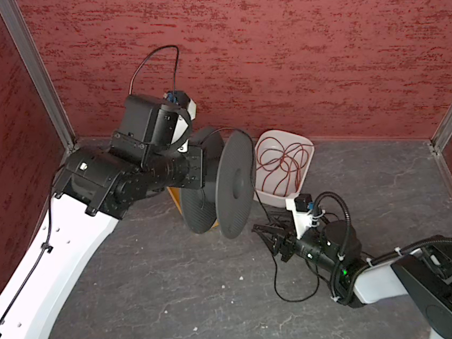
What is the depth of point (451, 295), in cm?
51.1
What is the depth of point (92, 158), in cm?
44.0
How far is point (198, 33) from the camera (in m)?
0.977
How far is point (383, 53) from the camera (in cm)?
102.3
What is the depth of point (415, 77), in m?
1.086
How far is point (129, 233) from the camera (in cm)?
102.9
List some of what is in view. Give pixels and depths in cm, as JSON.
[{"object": "red thin cable", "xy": [290, 157], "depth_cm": 117.8}]
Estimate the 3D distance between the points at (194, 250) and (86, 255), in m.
0.565
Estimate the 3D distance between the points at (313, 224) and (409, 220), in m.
0.400
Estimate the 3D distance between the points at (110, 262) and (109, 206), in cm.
59.4
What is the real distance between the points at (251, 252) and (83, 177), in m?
0.628
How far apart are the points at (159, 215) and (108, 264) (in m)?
0.181
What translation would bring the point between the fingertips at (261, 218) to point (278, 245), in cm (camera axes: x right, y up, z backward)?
3.2, -4.9, 6.8
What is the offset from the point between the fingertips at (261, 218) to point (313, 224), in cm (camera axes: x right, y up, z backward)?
10.3, -0.2, 8.1
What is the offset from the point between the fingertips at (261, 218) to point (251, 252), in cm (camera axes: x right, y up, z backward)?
-2.0, -9.8, -10.6
